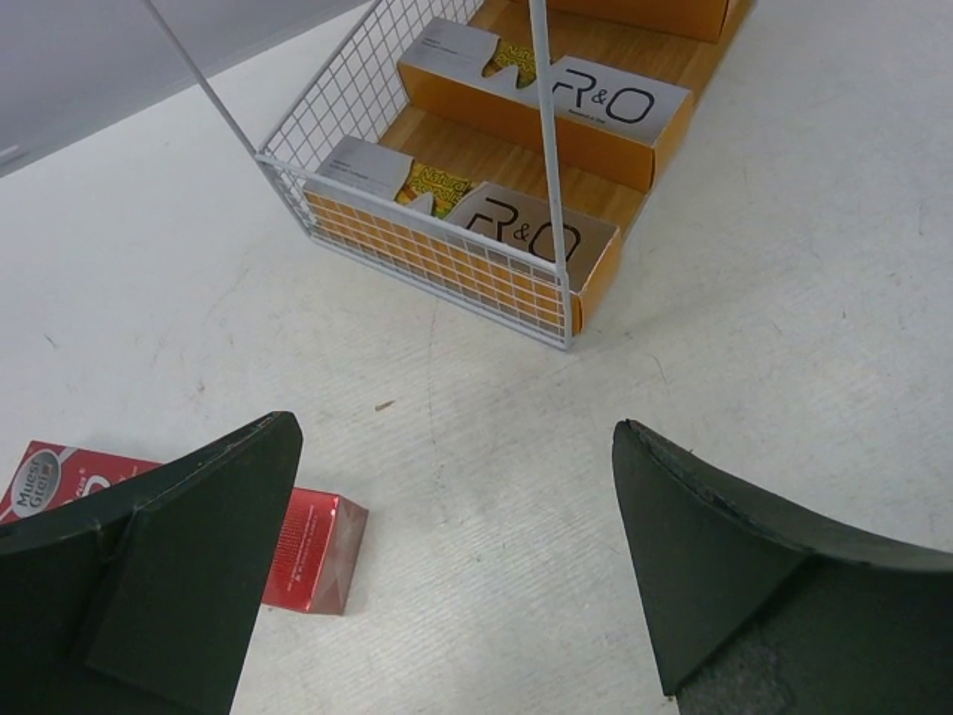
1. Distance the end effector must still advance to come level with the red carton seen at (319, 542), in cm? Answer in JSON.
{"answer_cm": 2.7}
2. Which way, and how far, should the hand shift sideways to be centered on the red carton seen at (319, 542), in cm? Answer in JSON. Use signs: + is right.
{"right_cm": -6.8}
